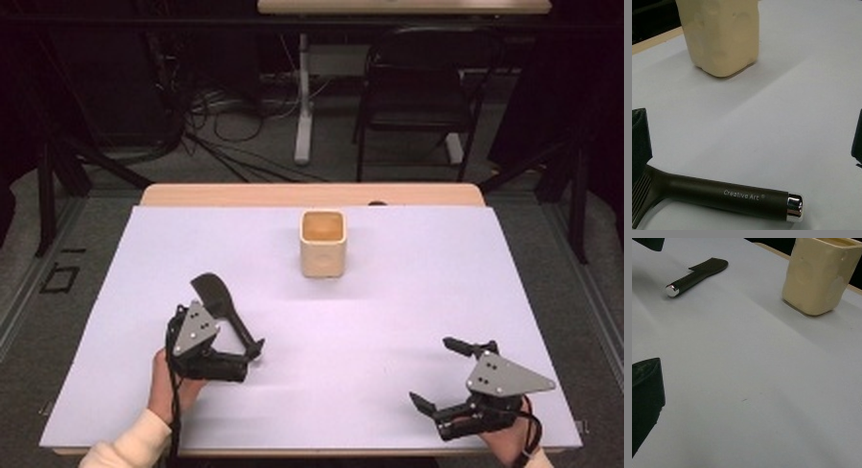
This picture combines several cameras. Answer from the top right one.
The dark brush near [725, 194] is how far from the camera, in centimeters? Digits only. 14.7
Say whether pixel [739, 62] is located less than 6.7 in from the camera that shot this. no
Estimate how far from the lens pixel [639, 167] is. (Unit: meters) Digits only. 0.081
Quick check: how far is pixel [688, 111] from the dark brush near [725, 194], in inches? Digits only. 4.8
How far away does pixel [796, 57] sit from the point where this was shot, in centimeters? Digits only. 31.3
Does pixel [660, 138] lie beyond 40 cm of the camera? no
